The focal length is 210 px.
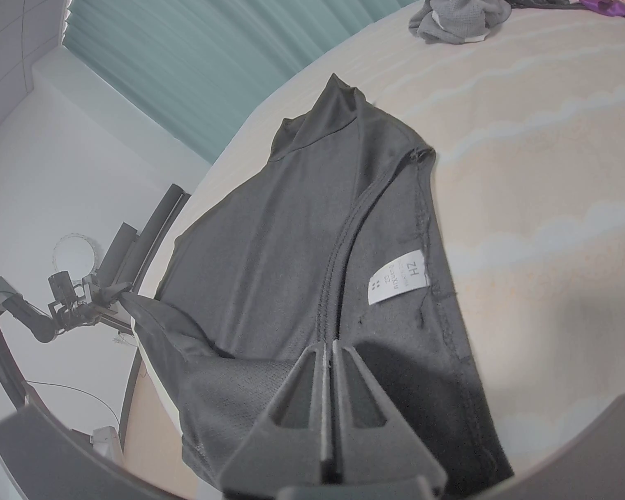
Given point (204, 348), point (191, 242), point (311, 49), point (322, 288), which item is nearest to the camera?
point (322, 288)

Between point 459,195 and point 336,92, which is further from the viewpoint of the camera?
point 336,92

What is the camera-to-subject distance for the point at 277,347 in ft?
0.424

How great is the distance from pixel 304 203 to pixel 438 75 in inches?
7.73

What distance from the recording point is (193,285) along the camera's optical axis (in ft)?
0.928

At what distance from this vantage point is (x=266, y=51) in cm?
114.4

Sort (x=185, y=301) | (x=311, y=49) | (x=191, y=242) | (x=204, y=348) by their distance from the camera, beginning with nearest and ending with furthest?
(x=204, y=348) < (x=185, y=301) < (x=191, y=242) < (x=311, y=49)

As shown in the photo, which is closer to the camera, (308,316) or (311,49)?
(308,316)

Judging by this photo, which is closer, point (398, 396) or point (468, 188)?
point (398, 396)

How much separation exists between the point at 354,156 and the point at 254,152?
35.9 centimetres

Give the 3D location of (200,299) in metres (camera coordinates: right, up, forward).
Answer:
(-0.138, -0.062, 0.245)

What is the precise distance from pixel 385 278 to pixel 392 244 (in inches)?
0.86

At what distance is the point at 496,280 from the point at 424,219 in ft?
0.156

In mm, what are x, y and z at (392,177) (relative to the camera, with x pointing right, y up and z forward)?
(53, 47, 129)

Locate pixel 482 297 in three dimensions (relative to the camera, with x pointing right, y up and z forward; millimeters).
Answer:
(71, -22, 73)

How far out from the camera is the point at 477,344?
0.067m

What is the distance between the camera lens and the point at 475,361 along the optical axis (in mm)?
65

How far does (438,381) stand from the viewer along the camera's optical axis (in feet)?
0.215

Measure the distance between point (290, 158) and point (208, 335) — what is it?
22.1cm

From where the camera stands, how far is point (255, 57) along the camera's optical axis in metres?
1.170

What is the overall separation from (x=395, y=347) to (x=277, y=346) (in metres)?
0.077

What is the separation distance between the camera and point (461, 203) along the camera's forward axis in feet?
0.315

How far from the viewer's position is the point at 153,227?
1.810 meters
